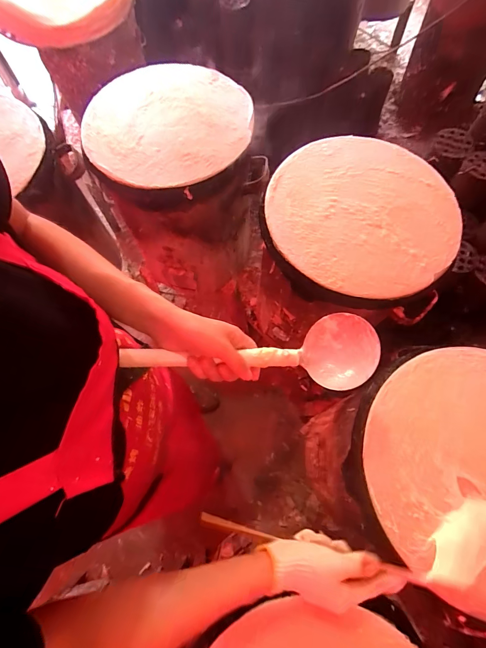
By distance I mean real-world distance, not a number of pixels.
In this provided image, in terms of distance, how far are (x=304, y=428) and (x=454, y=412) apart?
52.8 centimetres

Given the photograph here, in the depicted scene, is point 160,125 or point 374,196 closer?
point 374,196

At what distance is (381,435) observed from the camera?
0.513 meters

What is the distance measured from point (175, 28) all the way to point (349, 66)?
625 millimetres

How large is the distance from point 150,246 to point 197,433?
0.490 metres

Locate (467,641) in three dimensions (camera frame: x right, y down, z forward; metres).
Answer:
(0.724, 1.023, 1.053)

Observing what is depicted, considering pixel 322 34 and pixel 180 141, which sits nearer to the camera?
pixel 180 141

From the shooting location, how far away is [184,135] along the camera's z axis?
0.700 m

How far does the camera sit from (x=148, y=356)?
14.42 inches

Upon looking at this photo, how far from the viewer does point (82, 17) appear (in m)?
0.801

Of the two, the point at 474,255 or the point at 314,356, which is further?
the point at 474,255

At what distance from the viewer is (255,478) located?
1214 mm

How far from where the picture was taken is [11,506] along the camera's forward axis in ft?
0.643

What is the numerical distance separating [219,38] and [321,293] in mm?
1049

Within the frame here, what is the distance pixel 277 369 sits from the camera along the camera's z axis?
139.2cm

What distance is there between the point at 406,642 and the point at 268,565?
0.234m

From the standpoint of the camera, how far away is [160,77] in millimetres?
769

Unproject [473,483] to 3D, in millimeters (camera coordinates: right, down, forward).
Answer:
(340, 235, 481)

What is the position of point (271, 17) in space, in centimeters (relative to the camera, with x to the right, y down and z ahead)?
(9.5, -101.0, 107.7)

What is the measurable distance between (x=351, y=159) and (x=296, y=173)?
11.8cm

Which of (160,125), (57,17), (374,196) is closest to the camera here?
(374,196)

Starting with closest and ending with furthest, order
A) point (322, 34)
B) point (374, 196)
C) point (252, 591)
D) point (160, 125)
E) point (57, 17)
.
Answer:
point (252, 591)
point (374, 196)
point (160, 125)
point (57, 17)
point (322, 34)

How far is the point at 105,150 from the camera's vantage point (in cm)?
69.3
